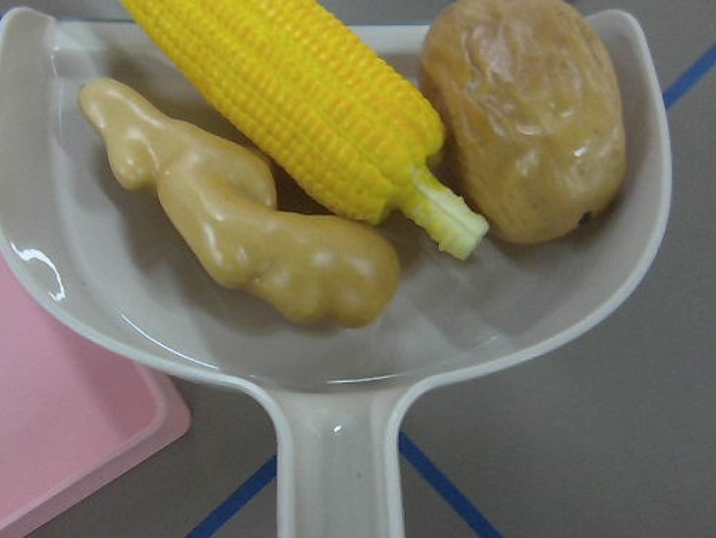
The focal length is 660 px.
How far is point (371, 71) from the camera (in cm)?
18.4
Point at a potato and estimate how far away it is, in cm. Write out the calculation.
Location: (518, 78)
Edge pixels: (449, 136), (617, 85)
Span in the image = sqrt((617 - 449)^2 + (136 - 85)^2) = 176 px
True span ≈ 4.7 cm
Depth = focal length * true span / span in the image = 660 * 4.7 / 176 = 17.6 cm
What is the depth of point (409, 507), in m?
0.387
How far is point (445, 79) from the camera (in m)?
0.189
